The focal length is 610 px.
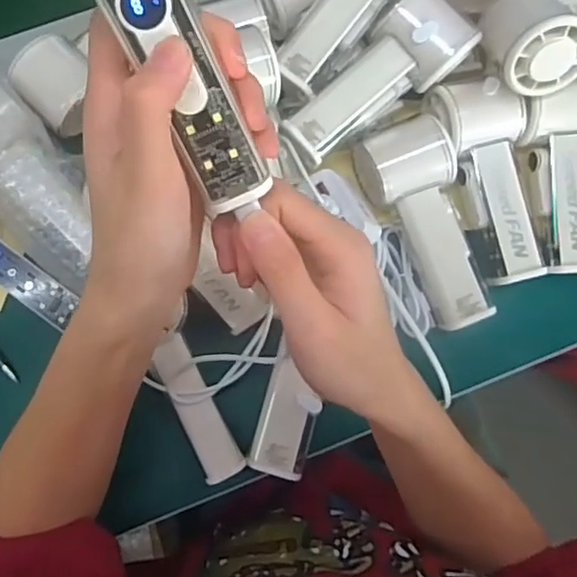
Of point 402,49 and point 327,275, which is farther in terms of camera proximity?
point 402,49

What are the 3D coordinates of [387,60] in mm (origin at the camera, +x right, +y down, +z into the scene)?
(68, -162, 422)

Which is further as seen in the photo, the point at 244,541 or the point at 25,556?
the point at 244,541

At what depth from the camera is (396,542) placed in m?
0.374

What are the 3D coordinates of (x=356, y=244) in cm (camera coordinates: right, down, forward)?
(2.7, -1.9, 25.5)

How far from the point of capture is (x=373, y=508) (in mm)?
521

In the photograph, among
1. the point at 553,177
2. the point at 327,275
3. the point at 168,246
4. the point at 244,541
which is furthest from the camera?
the point at 553,177

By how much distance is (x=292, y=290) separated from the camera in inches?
9.82

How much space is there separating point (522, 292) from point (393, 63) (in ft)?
0.657

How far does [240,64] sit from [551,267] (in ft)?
1.029

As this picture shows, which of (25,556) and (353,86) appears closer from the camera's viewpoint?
(25,556)

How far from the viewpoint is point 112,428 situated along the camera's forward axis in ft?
1.082

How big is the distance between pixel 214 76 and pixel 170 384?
0.769ft

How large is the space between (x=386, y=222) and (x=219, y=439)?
0.202 metres

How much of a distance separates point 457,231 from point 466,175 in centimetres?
4.3

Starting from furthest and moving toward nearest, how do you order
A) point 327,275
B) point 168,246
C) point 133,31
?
point 327,275 → point 168,246 → point 133,31

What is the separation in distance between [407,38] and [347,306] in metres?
0.243

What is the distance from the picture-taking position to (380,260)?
0.456m

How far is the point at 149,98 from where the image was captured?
19.8cm

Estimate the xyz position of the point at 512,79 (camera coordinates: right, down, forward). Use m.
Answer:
(0.150, -0.143, 0.414)

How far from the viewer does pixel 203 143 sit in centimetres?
23.4

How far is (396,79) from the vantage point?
1.373 ft

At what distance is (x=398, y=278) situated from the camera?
0.463m
